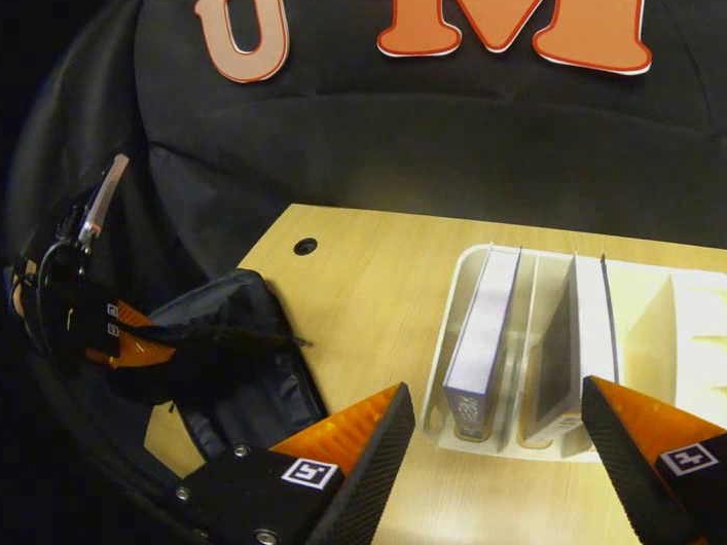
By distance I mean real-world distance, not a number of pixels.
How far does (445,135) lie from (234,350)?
0.51 meters

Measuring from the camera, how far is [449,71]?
367 mm

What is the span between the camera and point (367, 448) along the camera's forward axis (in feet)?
0.33

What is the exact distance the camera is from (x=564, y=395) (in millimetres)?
215

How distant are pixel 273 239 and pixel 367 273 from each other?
0.996 feet

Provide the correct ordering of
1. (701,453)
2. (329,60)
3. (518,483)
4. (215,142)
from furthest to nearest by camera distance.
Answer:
(215,142), (329,60), (518,483), (701,453)

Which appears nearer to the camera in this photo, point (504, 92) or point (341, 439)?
point (341, 439)

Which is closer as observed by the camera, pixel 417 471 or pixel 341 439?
pixel 341 439

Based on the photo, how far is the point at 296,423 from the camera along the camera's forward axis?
0.42 m

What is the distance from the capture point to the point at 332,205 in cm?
78.5

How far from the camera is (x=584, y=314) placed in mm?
217

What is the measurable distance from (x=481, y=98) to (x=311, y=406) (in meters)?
0.55

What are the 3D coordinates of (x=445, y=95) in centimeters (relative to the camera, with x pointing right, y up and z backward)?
(9.9, 29.2, -40.7)

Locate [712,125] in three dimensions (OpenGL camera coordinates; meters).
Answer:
(0.449, 0.233, -0.209)

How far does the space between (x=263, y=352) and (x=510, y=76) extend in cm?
58.1

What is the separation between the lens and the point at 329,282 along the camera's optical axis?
0.64 meters

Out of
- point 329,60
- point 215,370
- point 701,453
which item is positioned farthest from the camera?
point 215,370

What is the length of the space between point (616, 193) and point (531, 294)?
270 mm

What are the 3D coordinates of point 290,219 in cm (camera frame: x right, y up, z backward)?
(-19.7, 14.8, -84.2)

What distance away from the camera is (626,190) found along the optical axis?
1.291ft

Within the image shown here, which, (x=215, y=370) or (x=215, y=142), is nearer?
(x=215, y=370)

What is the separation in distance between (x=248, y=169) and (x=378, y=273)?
47.8cm

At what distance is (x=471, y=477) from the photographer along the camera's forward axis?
12.98 inches
